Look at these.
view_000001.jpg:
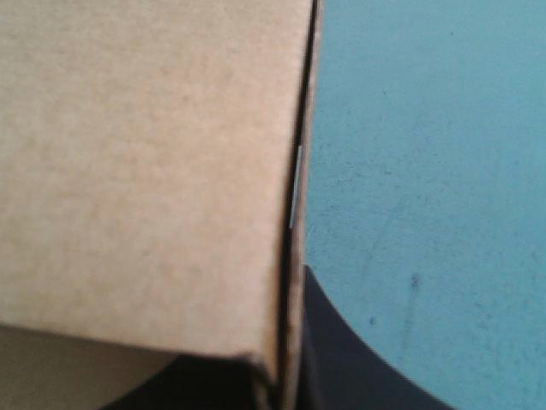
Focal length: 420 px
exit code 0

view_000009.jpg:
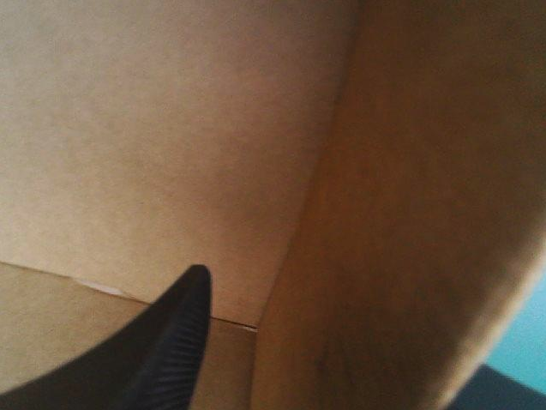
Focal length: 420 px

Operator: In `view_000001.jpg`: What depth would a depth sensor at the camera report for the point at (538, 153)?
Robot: Roughly 31.1 cm from the viewpoint.
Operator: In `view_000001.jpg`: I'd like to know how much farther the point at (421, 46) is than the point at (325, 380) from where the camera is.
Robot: That's about 27.7 cm.
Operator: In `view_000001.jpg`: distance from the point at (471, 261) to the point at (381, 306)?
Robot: Somewhere around 6.8 cm.
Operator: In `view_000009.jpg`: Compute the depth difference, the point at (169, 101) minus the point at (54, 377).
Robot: By about 10.3 cm.
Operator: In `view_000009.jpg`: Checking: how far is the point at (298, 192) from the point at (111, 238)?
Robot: Close to 8.6 cm.
